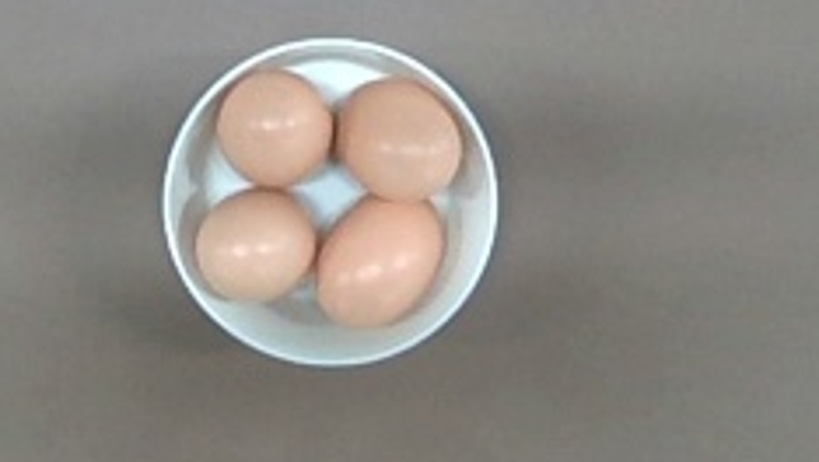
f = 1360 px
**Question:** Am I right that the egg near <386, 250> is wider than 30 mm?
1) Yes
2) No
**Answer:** 1

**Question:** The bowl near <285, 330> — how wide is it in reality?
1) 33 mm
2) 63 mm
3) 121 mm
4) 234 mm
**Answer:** 3

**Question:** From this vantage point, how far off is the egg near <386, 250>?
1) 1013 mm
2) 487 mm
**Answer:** 2

